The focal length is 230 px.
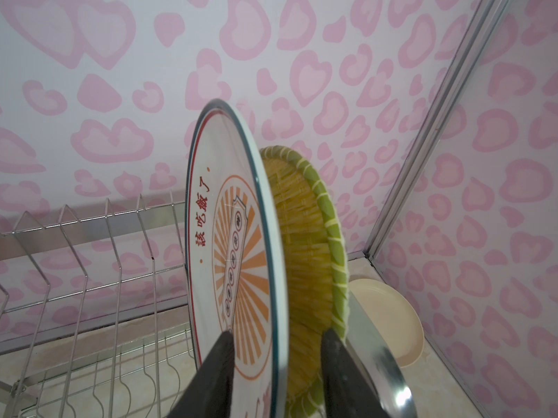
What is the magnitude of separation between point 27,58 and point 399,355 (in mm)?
763

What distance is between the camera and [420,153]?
53.7cm

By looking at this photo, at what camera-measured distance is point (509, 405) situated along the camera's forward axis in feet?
1.526

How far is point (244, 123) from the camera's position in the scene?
0.314 ft

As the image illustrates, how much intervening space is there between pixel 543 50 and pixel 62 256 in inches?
33.31

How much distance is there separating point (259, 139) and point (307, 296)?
33.5 centimetres

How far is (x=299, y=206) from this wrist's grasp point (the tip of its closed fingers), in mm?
70

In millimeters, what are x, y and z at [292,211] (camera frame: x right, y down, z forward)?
(8, 2, 144)

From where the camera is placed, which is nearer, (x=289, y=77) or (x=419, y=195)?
(x=289, y=77)

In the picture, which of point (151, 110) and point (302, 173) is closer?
point (302, 173)

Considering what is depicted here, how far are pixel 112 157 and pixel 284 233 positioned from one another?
0.337 meters

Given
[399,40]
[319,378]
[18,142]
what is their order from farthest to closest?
[399,40] > [18,142] > [319,378]

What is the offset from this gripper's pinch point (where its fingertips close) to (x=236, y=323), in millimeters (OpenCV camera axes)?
(-24, 16, 51)

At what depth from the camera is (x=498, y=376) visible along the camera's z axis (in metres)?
0.477

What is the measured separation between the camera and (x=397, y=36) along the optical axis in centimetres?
38.8

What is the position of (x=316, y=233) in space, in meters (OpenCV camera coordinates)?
(0.020, 0.012, 0.125)

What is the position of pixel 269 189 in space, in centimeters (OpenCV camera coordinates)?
(-0.3, -0.6, 8.0)

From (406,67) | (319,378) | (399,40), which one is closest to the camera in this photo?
(319,378)

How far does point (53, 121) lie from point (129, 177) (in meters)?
0.109

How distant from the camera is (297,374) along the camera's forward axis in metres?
0.117

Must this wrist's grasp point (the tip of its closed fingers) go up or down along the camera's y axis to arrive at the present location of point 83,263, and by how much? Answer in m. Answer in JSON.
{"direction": "down", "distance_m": 0.046}

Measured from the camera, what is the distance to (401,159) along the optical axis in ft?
1.854

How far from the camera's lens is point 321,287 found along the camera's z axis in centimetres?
11.7

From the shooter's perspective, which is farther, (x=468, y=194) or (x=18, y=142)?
(x=468, y=194)

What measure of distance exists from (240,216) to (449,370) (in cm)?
69.1

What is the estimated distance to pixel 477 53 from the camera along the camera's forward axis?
41.6 centimetres

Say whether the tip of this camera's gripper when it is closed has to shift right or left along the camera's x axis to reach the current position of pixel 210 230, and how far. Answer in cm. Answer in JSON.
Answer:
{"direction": "left", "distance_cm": 5.3}
